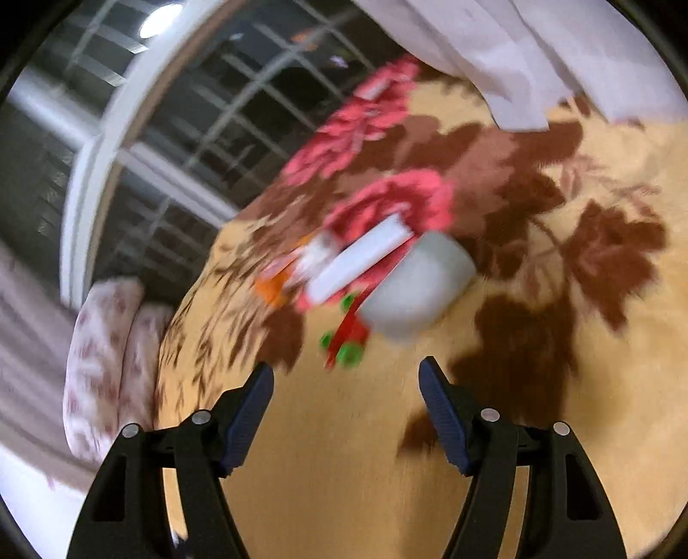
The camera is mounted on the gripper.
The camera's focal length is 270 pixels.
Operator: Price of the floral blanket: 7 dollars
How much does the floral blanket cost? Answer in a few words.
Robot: 7 dollars
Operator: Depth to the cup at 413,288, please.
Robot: It's roughly 6.4 inches from the lens.
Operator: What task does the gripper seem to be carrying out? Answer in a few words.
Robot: Picking up small objects
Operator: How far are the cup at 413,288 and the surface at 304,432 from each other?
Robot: My estimate is 5.7 inches.
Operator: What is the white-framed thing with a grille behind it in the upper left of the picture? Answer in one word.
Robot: Window
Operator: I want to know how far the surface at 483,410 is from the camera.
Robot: It's about 2.9 inches away.
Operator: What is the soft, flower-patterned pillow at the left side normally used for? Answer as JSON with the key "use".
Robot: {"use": "resting the head"}
